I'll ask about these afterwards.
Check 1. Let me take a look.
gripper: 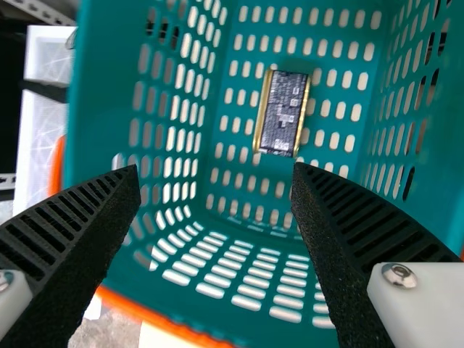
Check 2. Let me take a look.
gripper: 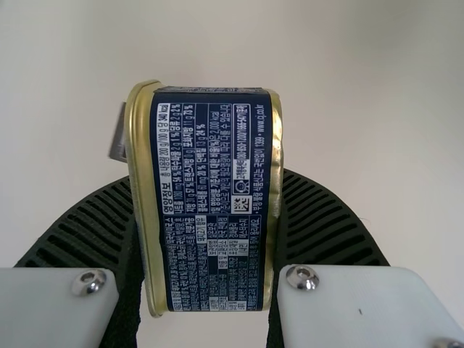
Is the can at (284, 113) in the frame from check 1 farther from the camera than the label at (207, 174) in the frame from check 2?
Yep.
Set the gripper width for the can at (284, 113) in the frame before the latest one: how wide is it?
5.1 cm.
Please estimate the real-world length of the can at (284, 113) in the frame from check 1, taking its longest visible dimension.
9.2 cm.
